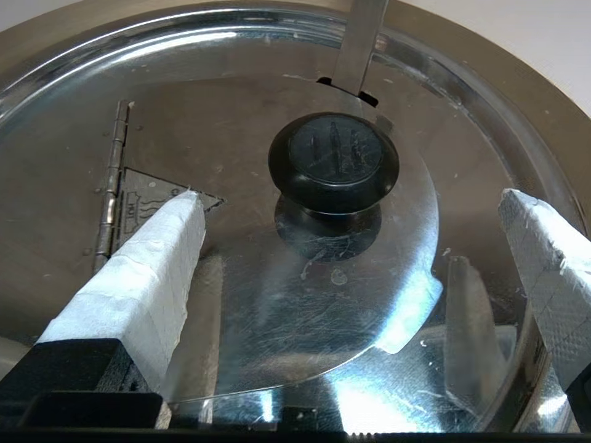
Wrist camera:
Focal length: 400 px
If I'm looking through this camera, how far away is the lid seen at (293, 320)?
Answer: approximately 12.7 centimeters
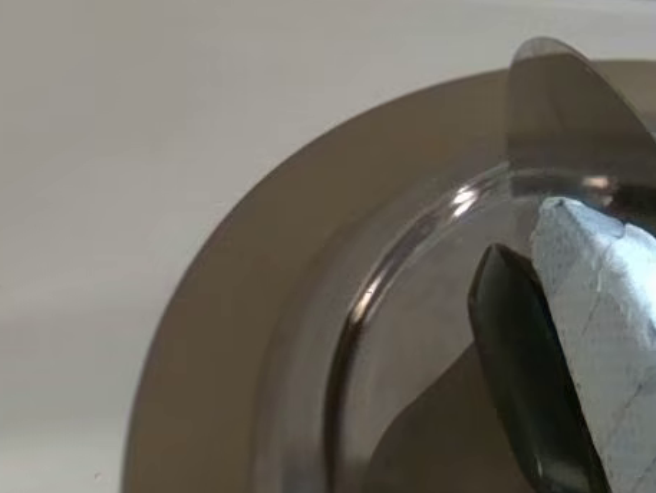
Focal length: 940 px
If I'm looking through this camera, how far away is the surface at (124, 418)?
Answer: approximately 21.5 centimeters
